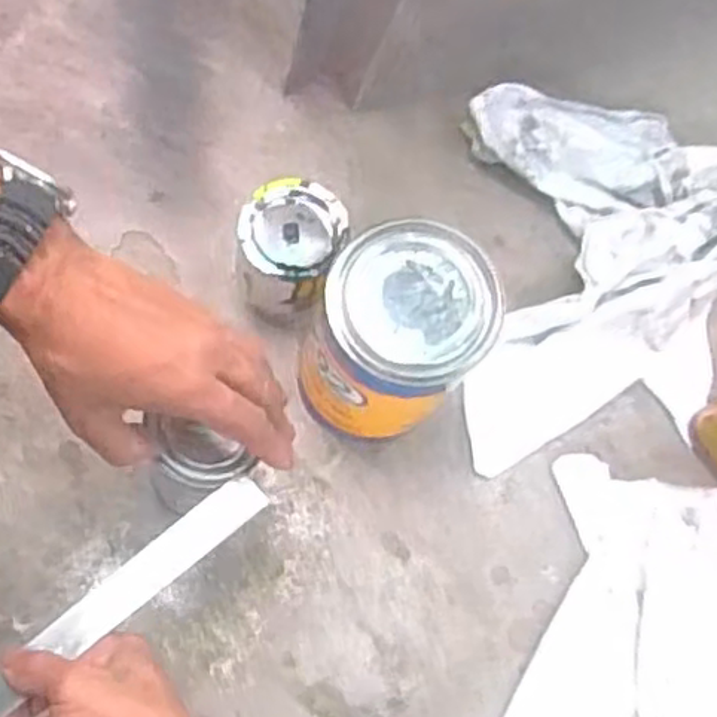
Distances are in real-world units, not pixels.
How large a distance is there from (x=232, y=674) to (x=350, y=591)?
0.100 m

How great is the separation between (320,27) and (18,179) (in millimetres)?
361

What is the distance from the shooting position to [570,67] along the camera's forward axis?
80.5 centimetres

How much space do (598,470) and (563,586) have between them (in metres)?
0.084

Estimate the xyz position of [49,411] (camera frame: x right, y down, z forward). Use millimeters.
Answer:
(-222, 37, 608)

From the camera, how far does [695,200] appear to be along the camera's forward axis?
70.2 centimetres

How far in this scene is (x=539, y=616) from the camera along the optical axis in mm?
623

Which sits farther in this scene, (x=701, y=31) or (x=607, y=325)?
(x=701, y=31)

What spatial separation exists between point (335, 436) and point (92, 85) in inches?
13.33

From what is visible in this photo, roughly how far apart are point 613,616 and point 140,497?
1.087ft

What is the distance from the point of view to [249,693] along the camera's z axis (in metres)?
0.563

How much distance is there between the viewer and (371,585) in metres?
0.606

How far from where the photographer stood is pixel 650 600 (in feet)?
2.016

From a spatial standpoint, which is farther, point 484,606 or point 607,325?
point 607,325

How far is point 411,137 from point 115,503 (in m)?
0.363

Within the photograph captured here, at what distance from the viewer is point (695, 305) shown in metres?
0.700

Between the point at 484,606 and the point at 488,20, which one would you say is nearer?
the point at 484,606

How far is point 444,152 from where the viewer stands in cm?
73.2

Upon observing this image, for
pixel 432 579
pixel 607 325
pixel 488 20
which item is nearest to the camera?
pixel 432 579

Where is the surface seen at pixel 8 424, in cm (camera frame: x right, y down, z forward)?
(-25.2, 4.6, 60.1)

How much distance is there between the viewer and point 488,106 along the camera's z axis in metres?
0.715

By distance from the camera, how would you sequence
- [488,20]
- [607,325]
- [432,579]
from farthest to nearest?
[488,20] → [607,325] → [432,579]

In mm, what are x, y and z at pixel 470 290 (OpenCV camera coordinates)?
(62, -36, 552)
